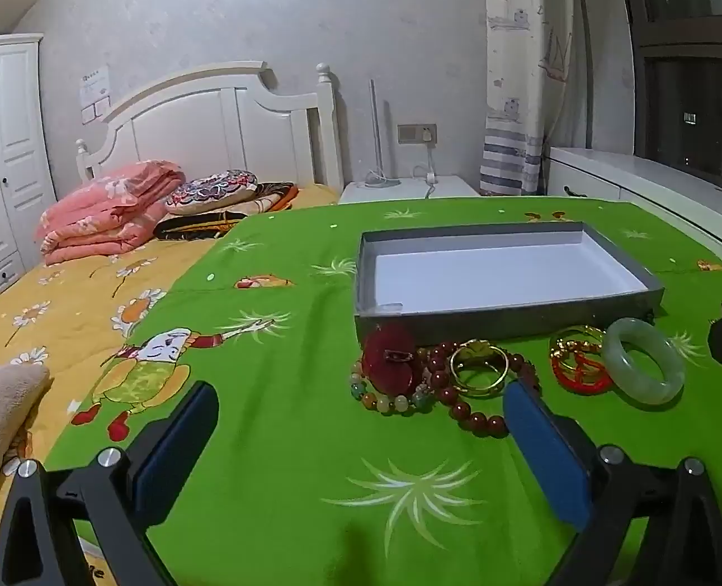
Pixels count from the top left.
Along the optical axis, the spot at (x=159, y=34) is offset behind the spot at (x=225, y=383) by 35.5 inches.
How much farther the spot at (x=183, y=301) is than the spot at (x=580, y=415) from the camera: 7.3 inches.
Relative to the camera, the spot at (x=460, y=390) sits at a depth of 8.5 inches.
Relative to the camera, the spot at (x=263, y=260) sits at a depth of 17.2 inches.
